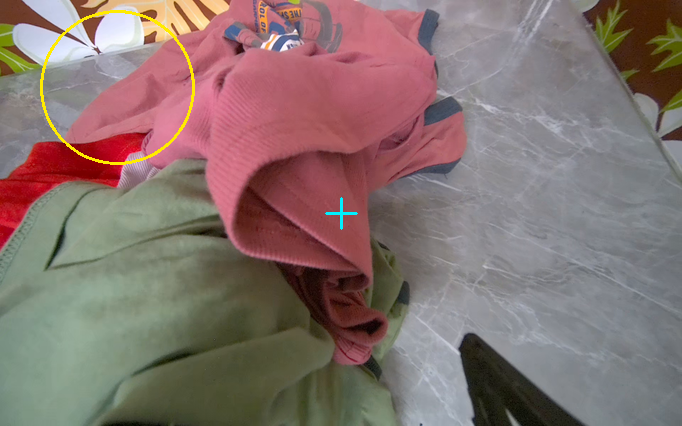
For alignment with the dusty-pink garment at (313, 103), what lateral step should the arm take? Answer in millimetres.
left by 11

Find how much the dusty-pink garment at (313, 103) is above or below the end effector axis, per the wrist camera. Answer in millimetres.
up by 79

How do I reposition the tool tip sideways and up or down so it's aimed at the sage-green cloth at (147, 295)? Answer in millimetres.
left by 64, then up by 28

